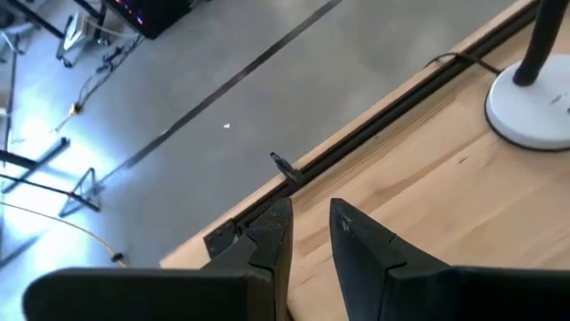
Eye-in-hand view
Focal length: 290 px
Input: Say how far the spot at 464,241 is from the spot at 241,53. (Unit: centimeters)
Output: 196 cm.
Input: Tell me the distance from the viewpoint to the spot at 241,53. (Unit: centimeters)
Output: 203 cm.
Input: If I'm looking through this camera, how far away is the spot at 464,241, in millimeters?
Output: 356 mm.
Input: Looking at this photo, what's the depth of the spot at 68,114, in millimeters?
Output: 2699 mm.
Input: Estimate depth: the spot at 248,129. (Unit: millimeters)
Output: 1727 mm.
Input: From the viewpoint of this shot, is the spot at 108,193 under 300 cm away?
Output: Yes.
